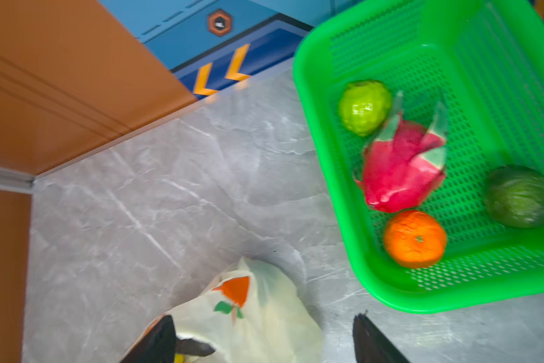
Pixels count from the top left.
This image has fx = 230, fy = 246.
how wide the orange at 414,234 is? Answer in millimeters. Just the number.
68
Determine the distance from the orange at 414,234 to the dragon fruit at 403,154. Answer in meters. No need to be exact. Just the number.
0.10
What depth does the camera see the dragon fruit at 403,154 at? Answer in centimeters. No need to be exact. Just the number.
27
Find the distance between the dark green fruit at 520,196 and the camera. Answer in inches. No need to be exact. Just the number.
10
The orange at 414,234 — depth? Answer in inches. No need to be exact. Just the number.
11
